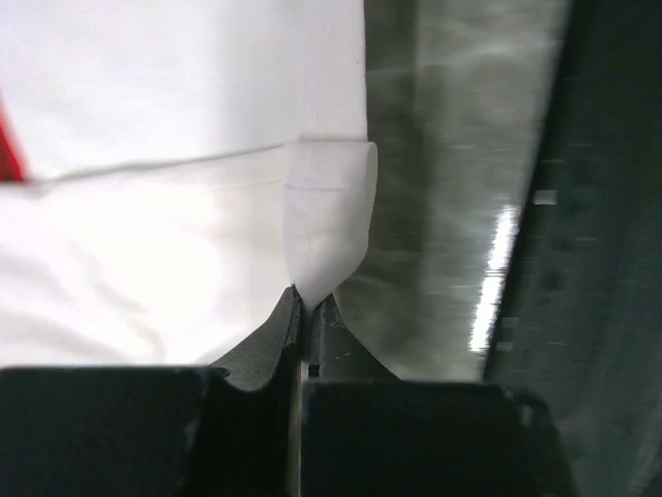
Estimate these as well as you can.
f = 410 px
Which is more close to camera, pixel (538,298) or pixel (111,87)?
Pixel (538,298).

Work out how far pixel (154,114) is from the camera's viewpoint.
182 mm.

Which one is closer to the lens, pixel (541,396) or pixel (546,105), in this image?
Pixel (546,105).

